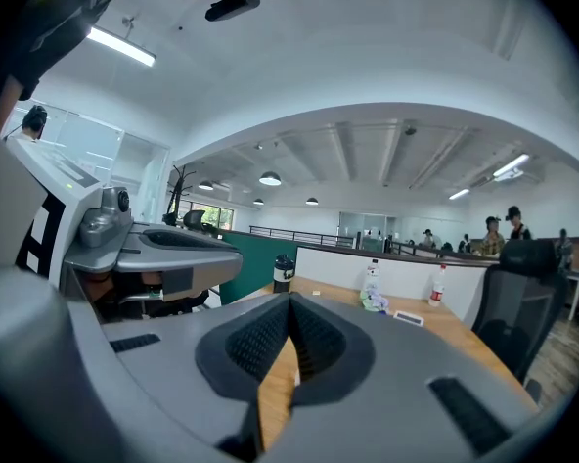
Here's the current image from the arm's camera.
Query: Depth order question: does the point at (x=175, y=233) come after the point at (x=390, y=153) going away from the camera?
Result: no
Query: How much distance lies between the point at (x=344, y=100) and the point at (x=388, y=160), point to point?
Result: 11.5 feet
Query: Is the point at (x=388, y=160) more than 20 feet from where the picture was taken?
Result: no
